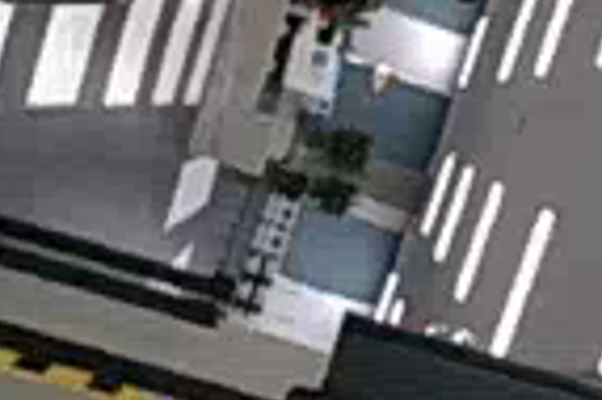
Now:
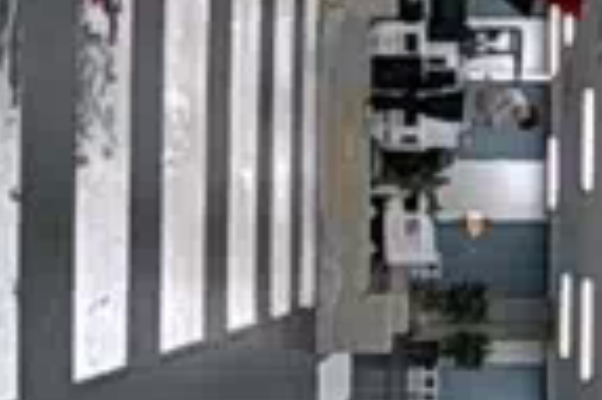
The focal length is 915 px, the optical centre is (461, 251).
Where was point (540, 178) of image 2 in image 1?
[459, 54]
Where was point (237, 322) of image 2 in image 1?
[115, 97]
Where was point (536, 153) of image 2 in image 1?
[463, 28]
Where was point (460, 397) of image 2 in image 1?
[312, 239]
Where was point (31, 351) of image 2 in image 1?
out of view
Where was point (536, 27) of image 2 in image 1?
out of view
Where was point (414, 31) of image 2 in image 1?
out of view
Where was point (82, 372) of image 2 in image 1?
out of view
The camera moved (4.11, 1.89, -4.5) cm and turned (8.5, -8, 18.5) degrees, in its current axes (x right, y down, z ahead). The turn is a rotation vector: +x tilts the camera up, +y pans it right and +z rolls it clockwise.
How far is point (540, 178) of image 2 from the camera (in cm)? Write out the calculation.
Same point in image 1: (459, 54)
Lens distortion: small
Corrected for the turn = (459, 54) rotated by (-8.5, 8, -18.5) degrees = (544, 180)
Parallax in x = 544 - 540 = 4 px, too small to triangulate
Depth by eye ~ 1232.2 cm
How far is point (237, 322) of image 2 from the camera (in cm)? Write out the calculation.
Same point in image 1: (115, 97)
Lens distortion: small
Corrected for the turn = (115, 97) rotated by (-8.5, 8, -18.5) degrees = (246, 327)
Parallax in x = 246 - 237 = 9 px, too small to triangulate
Depth by eye ~ 431.8 cm
